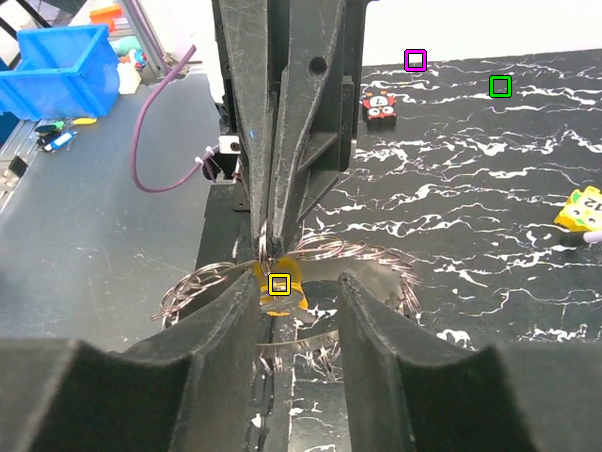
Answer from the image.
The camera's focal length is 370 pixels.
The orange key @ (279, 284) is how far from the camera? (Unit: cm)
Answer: About 15.5 centimetres.
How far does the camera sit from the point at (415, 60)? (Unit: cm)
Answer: About 71.3 centimetres.
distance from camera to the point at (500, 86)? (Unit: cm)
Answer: About 64.4 centimetres.
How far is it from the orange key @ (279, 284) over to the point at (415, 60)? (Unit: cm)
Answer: About 69.9 centimetres.
